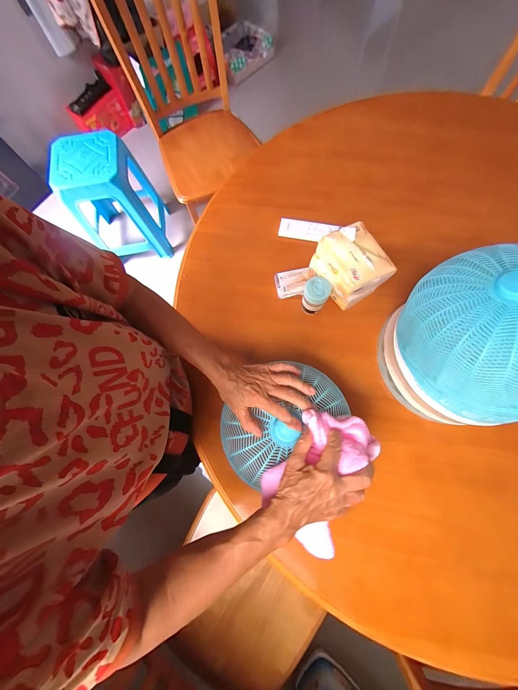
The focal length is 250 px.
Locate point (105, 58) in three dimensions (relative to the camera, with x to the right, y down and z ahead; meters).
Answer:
(-0.858, -1.600, 1.419)

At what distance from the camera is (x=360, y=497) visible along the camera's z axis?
1.094ft

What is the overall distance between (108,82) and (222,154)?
1.08m

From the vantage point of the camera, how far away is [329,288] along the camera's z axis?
46.6 cm

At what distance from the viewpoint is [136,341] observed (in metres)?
0.31

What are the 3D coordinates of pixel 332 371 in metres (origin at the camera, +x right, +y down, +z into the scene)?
(0.149, 0.054, 0.515)

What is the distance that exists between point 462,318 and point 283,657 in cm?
87.4

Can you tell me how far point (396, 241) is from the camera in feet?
1.91

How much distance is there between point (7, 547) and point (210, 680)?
2.818 ft

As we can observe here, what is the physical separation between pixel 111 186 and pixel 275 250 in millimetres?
869

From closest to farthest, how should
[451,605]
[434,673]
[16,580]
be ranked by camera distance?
[16,580]
[451,605]
[434,673]

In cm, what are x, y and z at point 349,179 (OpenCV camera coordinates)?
(21.6, -39.7, 60.7)

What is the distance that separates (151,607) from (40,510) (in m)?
0.17

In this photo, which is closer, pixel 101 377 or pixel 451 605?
pixel 101 377

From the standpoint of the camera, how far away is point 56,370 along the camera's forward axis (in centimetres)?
21.0

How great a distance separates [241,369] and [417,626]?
1.596ft

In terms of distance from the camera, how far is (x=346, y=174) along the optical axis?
23.98 inches

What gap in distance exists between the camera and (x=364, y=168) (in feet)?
2.01

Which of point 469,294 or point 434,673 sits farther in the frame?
point 434,673

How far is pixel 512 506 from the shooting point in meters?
0.44

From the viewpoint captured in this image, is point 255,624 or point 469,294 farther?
point 255,624

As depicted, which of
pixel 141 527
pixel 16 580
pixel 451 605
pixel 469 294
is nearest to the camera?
pixel 16 580

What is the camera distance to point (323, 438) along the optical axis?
14.02 inches
